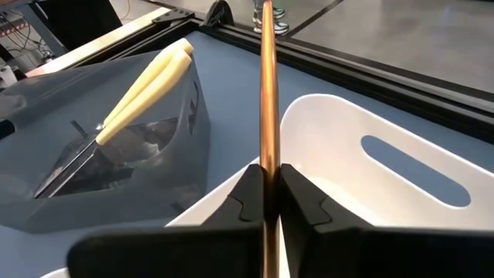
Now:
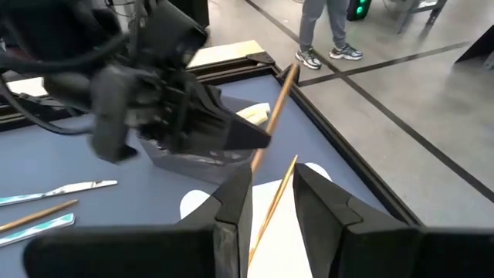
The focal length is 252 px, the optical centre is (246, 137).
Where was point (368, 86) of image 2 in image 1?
[314, 38]
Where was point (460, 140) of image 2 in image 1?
[421, 55]
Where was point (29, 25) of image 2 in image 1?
moved
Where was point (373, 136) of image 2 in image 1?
hidden
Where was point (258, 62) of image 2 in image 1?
[172, 22]
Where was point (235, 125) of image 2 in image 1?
moved
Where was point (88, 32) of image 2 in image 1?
moved
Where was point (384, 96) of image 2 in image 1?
[333, 42]
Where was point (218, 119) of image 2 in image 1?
moved
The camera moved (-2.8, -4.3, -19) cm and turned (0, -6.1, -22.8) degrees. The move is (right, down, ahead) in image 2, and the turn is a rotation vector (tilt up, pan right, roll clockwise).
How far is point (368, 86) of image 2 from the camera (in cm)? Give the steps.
Match in image 1: (314, 38)
Lens distortion: small
Without the rotation = (314, 38) rotated by (0, 6.1, 22.8) degrees = (378, 75)
Shift in y = 75 - 86 = -11 px
Pixels from centre = 75 - 137 = -62 px
Depth = (focal length * move down - pixels from centre * move ahead) / shift = (252 * (-4.3) - (-62) * (-19)) / (-11) = (-1083.6 - 1178) / (-11) = -2261.6 / (-11) = 205.6 cm
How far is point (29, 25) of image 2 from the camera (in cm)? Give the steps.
Match in image 1: it moved, so can't triangulate
Depth ~ 16.9 cm
